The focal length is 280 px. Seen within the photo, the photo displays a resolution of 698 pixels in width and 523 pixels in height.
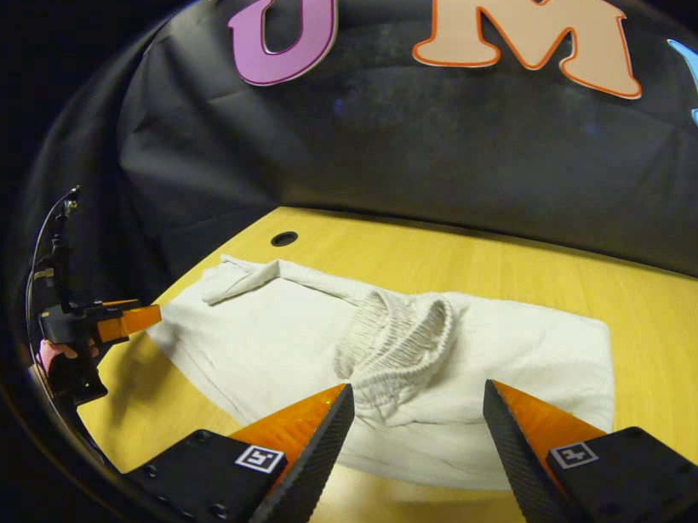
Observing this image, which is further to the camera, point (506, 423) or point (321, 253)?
point (321, 253)

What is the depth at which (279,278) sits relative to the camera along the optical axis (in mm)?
449

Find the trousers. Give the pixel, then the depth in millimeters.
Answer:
[416,361], 205 millimeters

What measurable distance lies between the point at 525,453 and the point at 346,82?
52.5 centimetres

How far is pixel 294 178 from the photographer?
57.3 centimetres

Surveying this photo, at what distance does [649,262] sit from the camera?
283 millimetres

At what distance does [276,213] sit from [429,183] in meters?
0.43

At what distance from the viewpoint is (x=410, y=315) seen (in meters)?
0.26

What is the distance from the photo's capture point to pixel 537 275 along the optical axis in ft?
1.16

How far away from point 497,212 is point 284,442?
47.5 centimetres

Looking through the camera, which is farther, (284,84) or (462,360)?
(284,84)

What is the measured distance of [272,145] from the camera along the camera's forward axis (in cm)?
53.0

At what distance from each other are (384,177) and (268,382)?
1.359 feet

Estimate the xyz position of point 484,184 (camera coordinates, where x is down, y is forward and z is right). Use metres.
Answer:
(-0.149, 0.395, 0.217)

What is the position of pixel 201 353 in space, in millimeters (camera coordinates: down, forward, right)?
(141, 334, -224)

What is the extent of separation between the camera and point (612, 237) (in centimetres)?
31.3

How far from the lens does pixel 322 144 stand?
480 mm
